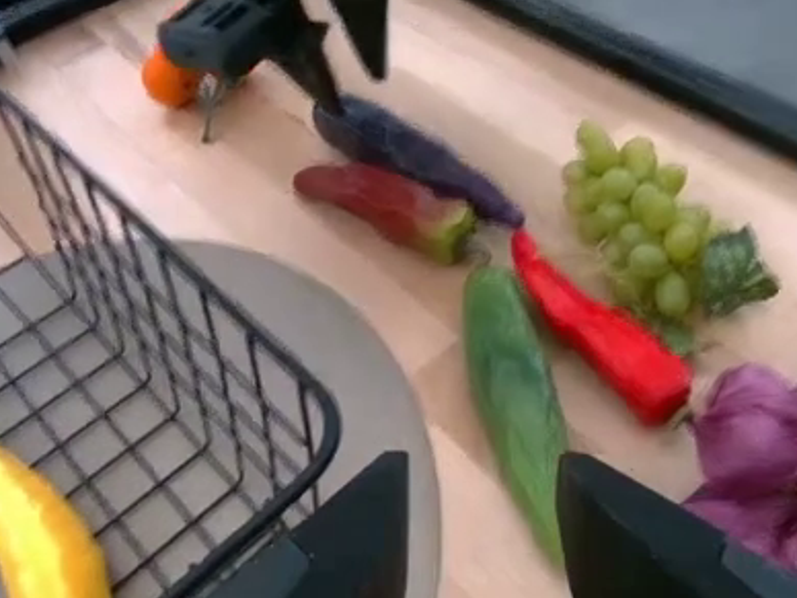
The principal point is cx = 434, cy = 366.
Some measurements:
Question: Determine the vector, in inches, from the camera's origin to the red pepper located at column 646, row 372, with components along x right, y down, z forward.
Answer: (4.0, 0.2, 12.4)

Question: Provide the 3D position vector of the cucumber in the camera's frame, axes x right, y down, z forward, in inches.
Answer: (1.4, 0.5, 12.1)

